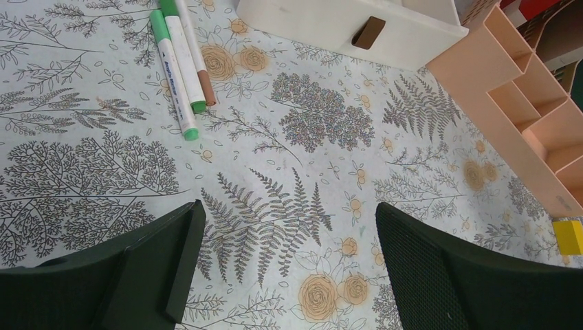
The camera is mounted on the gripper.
How far is the white marker located at <181, 102> from the end of the gripper fingers? Measure in inches.
roughly 6 inches
